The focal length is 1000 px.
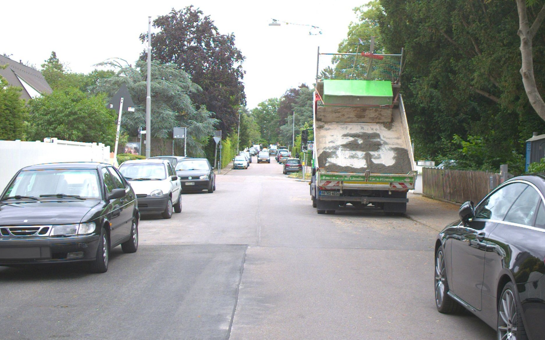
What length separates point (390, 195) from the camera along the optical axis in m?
25.0

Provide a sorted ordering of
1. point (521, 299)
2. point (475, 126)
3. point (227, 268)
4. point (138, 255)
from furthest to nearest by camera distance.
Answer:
point (475, 126)
point (138, 255)
point (227, 268)
point (521, 299)

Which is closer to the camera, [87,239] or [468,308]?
[468,308]

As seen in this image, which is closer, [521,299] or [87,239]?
[521,299]

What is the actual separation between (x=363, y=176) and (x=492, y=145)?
7305mm

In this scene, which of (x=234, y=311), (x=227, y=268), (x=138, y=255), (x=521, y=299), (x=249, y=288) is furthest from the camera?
(x=138, y=255)

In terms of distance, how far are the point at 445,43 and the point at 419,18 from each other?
112cm

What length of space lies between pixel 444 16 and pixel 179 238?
1094 cm

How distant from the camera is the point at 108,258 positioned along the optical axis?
12.7 metres

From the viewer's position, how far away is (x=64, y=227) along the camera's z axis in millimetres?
12176

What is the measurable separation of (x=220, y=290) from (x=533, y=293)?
5.45m

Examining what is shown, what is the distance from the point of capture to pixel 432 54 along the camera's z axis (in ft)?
94.4

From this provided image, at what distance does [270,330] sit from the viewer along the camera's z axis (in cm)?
880

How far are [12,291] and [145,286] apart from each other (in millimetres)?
1540

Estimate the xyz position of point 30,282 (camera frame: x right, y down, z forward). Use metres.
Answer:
(-3.00, 1.39, 12.36)

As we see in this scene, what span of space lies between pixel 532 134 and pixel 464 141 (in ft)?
15.2

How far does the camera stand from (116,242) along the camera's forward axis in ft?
43.3

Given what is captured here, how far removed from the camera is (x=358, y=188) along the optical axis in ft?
81.1

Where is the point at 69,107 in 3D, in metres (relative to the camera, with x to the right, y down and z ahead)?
(-7.65, -2.33, 37.47)

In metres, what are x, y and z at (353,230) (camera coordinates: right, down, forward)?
(1.66, 1.24, 20.48)

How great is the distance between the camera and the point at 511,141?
90.1 ft

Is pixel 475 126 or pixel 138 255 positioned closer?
pixel 138 255

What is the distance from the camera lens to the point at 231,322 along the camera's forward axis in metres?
9.30
